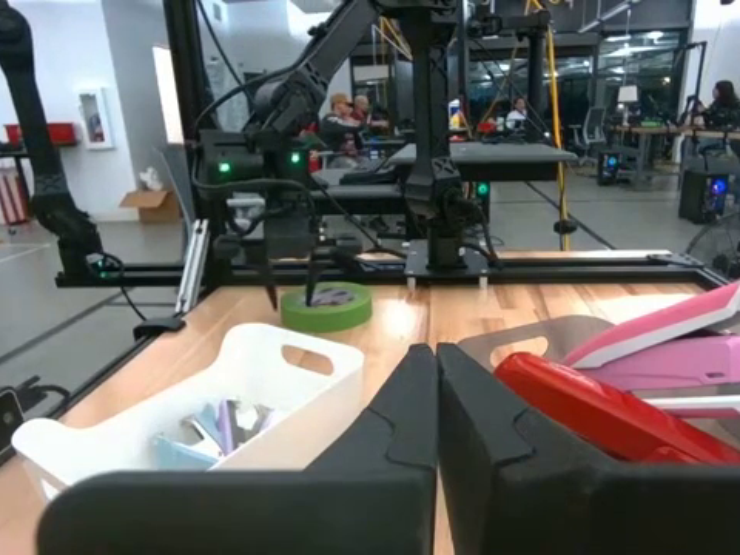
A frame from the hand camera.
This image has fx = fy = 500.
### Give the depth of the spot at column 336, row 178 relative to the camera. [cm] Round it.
140 cm

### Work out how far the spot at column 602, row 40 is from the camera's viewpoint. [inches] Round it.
192 in

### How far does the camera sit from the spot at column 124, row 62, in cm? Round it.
427 cm

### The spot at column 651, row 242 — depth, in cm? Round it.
333 cm

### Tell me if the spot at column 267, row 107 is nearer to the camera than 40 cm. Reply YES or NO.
NO

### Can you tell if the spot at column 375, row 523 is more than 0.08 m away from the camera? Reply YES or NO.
NO

